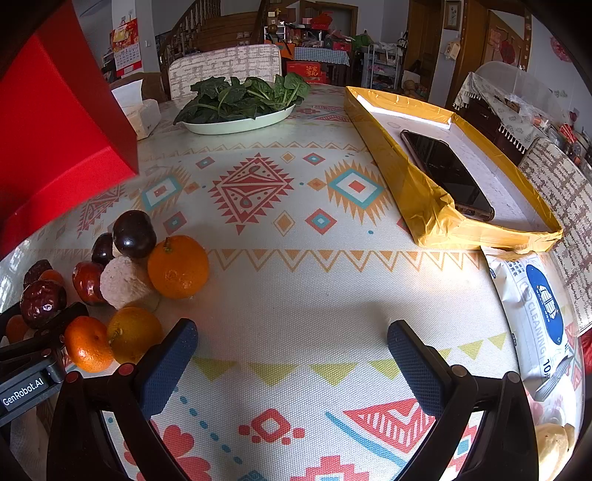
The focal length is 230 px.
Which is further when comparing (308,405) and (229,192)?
(229,192)

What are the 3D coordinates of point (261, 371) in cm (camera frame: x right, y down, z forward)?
(-1.5, 5.7, 10.1)

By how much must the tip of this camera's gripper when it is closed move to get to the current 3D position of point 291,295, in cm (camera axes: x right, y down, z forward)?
(-0.2, -1.4, -0.3)

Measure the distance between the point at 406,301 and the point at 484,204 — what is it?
6.08 inches

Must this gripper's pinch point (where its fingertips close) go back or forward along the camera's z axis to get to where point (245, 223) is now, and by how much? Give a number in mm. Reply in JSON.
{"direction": "forward", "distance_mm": 30}

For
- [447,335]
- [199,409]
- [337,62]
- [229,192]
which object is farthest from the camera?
[337,62]

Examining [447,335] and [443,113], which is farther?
[443,113]

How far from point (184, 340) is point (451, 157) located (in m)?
0.322

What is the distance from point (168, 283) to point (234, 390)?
0.209ft

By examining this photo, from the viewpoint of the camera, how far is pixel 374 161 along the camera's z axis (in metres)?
0.215

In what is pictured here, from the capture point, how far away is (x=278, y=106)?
24.1 centimetres

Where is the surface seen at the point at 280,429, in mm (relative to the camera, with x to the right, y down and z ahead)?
(-6, 82, 84)

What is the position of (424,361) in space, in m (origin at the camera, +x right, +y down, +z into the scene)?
(0.050, 0.040, 0.069)

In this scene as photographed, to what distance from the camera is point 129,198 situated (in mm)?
185

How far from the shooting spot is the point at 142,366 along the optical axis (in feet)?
0.206

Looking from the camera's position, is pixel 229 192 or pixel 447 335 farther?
pixel 229 192

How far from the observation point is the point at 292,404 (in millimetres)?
92

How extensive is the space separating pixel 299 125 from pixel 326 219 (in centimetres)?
18.2

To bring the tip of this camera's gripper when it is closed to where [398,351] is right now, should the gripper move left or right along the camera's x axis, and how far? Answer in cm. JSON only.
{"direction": "right", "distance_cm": 5.0}

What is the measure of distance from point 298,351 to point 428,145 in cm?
28.1

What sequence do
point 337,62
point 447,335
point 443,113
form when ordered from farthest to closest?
point 337,62 > point 443,113 > point 447,335

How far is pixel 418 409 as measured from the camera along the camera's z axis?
8.5 centimetres

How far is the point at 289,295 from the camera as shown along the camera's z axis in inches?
5.00

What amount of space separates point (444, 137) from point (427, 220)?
294 mm

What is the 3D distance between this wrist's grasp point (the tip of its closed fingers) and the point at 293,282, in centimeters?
2.1

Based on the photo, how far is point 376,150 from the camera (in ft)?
0.651

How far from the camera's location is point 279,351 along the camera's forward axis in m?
0.108
